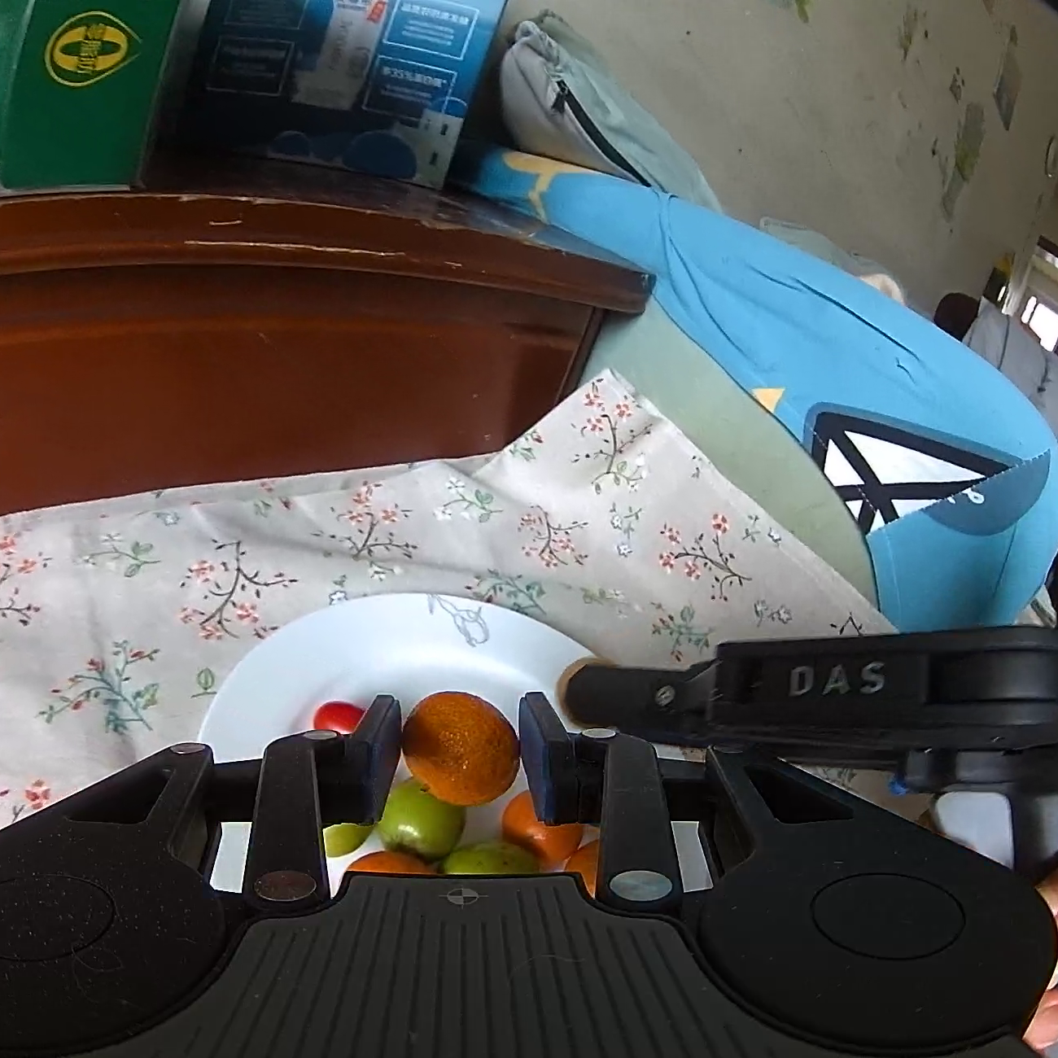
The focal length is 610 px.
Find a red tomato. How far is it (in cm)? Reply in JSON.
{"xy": [325, 714], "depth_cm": 21.5}
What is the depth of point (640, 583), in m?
0.365
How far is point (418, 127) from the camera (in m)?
0.388
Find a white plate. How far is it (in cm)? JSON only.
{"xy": [411, 648], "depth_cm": 26.7}
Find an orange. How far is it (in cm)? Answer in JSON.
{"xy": [461, 747], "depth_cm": 14.5}
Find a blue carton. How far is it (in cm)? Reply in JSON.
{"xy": [365, 86], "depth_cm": 36.0}
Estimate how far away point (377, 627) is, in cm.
26.6
